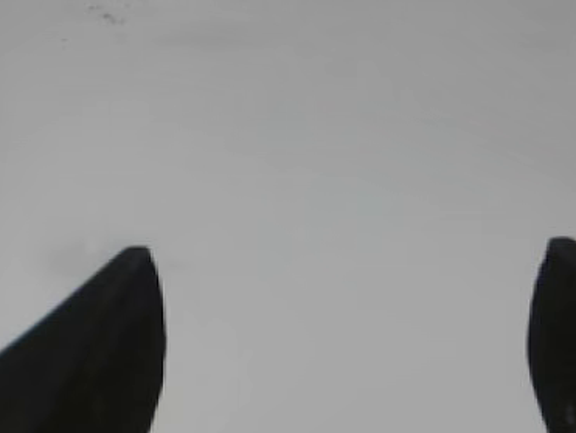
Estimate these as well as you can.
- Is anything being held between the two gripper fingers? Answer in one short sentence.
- No, there is nothing between the gripper fingers.
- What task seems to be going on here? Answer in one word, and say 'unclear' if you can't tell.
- Unclear
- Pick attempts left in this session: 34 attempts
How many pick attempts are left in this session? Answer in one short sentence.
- There are 34 attempts left.
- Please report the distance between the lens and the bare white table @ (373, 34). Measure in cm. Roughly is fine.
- ~44 cm.
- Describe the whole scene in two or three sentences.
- Two dark gripper fingers come in from the lower left and lower right in front of a plain, pale grey surface. The surface is mostly empty, with a few small dark specks near the upper left corner. No clear object is in view.
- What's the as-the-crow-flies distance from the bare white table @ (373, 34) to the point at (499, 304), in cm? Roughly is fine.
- ~18 cm.
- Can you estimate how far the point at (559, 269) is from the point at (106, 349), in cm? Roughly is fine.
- ~6 cm.
